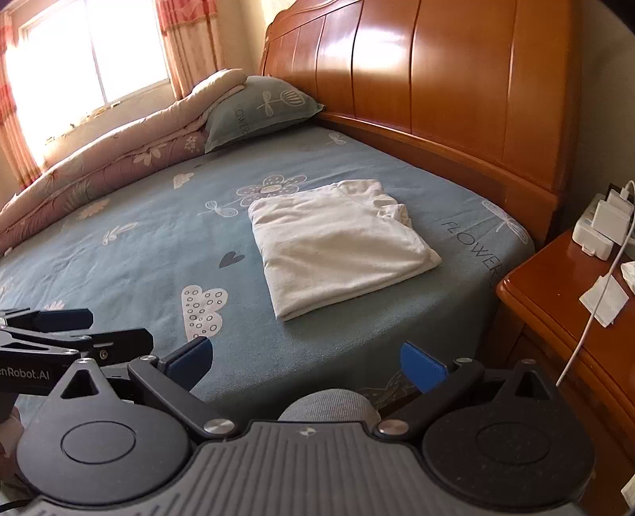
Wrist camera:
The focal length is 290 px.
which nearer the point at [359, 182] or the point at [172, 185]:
The point at [359, 182].
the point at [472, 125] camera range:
43 centimeters.
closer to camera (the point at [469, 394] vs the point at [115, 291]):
The point at [469, 394].
